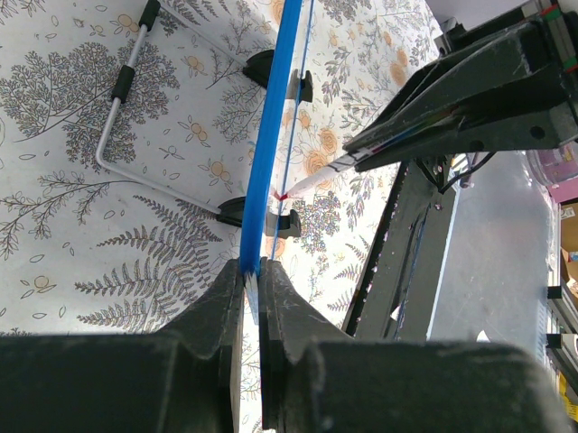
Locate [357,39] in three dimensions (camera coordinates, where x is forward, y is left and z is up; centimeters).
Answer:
(51.8, -8.9, 23.3)

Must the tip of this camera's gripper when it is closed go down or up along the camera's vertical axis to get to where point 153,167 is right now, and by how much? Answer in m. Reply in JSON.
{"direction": "up", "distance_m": 0.057}

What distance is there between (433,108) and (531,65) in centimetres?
5.4

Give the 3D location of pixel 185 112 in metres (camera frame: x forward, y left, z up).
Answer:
(0.310, 0.084, 0.085)

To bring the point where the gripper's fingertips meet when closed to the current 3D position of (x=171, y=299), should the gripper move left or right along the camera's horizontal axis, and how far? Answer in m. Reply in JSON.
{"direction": "left", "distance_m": 0.072}

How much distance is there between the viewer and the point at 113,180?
0.26 meters

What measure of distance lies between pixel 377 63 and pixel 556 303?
65.3cm

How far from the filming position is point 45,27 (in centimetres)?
24.7

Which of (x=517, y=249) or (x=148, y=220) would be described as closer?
(x=148, y=220)

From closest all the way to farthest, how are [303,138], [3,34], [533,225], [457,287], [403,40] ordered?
[3,34] < [303,138] < [457,287] < [403,40] < [533,225]

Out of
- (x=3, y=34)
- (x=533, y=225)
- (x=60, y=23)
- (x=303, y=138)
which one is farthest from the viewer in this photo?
(x=533, y=225)

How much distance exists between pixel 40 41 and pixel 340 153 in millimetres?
301

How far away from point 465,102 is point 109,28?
0.25 metres

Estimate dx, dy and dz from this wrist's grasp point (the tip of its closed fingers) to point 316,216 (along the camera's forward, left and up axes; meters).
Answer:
(0.247, -0.040, 0.021)

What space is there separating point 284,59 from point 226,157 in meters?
0.21

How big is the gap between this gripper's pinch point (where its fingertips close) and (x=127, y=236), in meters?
0.15

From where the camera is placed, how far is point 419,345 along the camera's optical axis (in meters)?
0.03

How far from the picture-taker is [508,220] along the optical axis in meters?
0.77

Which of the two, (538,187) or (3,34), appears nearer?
(3,34)

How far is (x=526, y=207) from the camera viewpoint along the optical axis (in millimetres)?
855

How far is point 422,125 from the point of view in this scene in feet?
0.82

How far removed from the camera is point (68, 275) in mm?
228

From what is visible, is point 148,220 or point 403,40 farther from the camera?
point 403,40

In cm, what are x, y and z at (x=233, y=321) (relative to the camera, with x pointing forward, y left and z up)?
(8.4, 1.2, -2.3)

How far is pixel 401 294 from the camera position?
1.533 feet

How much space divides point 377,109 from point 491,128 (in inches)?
12.56

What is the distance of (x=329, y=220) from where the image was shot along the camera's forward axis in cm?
40.8
